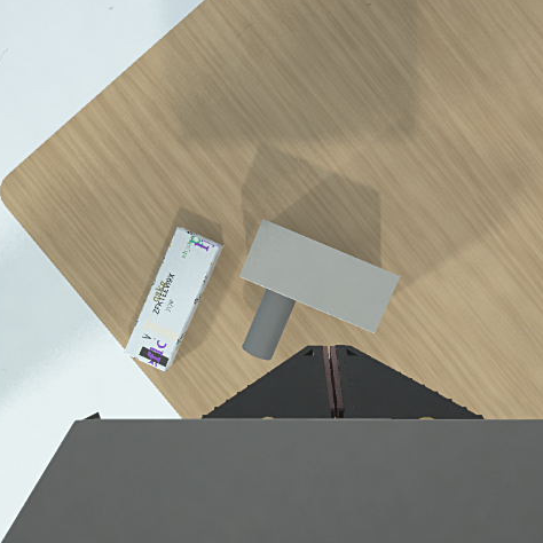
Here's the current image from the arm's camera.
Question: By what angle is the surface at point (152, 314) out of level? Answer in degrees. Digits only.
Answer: 0

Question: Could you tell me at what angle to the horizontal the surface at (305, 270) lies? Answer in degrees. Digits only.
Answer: 0

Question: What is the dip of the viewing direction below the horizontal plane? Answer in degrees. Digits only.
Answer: 85

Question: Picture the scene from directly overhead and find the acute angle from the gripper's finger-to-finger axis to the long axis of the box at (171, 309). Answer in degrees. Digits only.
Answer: 65

